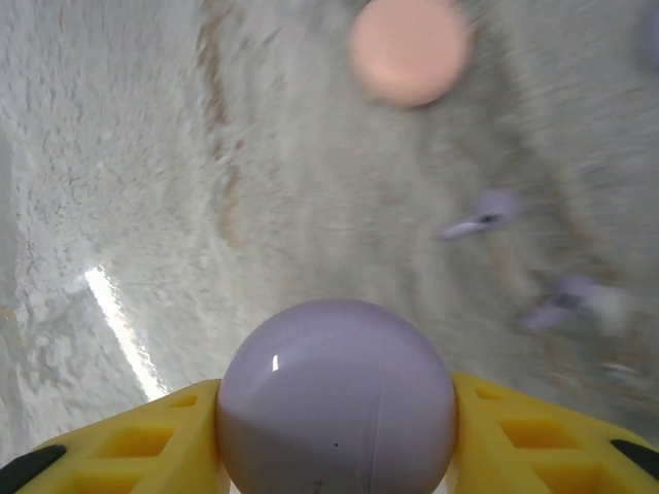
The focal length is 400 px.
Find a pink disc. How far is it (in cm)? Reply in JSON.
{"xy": [410, 43], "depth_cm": 16.2}
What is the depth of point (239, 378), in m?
0.077
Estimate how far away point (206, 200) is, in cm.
17.0
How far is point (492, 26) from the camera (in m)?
0.185
